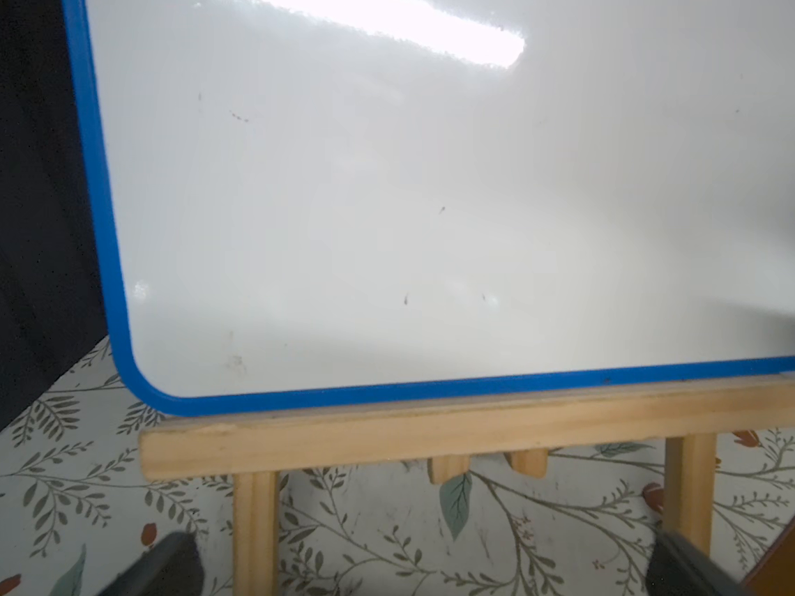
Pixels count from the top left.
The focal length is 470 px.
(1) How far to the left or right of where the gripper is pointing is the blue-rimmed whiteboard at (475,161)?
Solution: 1.7 centimetres right
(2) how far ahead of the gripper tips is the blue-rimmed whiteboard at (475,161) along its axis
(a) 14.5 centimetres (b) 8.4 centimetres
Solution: (b) 8.4 centimetres
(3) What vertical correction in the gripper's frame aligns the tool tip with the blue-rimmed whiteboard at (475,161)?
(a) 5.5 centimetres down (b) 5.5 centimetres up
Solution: (b) 5.5 centimetres up
